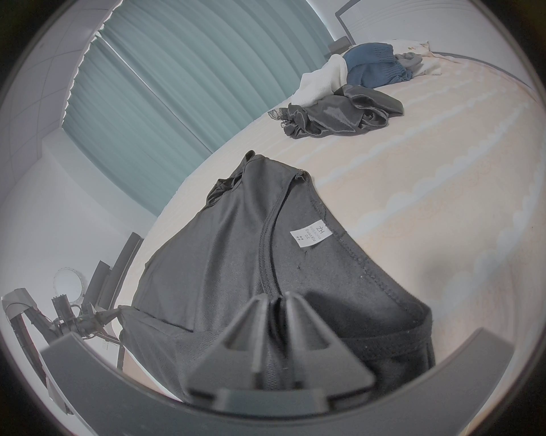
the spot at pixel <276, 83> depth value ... 108.5 centimetres
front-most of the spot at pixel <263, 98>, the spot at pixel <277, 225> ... The spot at pixel <277, 225>
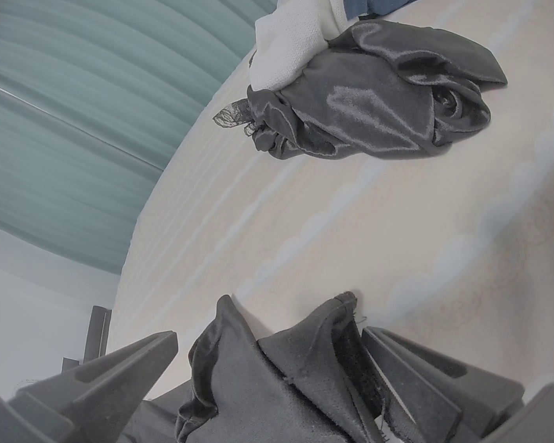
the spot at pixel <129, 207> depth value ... 155.9 centimetres
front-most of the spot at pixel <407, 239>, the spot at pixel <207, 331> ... The spot at pixel <407, 239>
